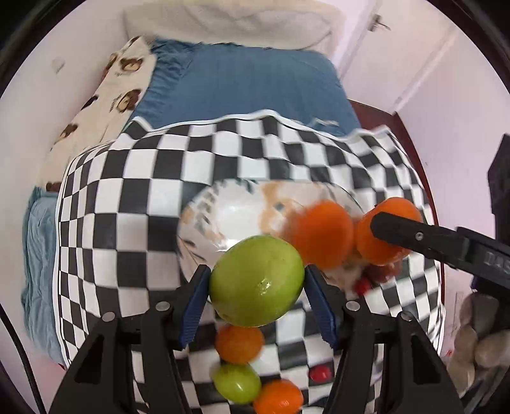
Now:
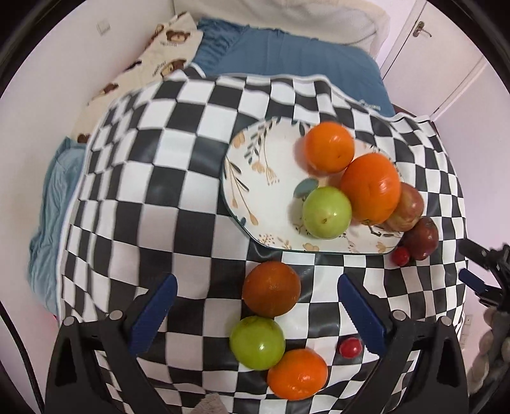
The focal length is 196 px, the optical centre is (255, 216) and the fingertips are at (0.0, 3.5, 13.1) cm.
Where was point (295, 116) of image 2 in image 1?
[243, 172]
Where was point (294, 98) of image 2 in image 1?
[240, 146]
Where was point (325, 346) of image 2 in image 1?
[298, 376]
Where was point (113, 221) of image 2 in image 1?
[96, 302]
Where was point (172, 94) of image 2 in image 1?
[119, 168]
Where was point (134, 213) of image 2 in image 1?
[112, 296]
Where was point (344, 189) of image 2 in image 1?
[297, 243]
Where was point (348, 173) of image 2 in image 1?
[300, 224]
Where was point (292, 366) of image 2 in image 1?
[271, 395]
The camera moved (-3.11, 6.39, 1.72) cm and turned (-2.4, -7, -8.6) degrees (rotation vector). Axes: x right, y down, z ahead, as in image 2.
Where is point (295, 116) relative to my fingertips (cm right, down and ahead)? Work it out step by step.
Match in image 1: (243, 172)
Lens distortion: too large to triangulate
Depth by eye ≈ 23.7 cm
Right of the camera ≈ 5.5 cm
Down from the camera ≈ -13.5 cm
From the fingertips = (right, down, depth) − fingertips = (5.5, -13.5, 23.7) − (0.0, 3.5, 13.1) = (5.5, -17.0, 10.6) cm
Between the fingers? no
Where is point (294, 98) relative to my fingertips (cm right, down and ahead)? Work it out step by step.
Match in image 1: (240, 146)
Lens distortion: too large to triangulate
Depth by eye ≈ 24.5 cm
Right of the camera ≈ 5.6 cm
Down from the camera ≈ -17.2 cm
From the fingertips = (right, down, depth) − fingertips = (5.6, -17.2, 24.5) − (0.0, 3.5, 13.1) = (5.6, -20.7, 11.4) cm
Between the fingers? no
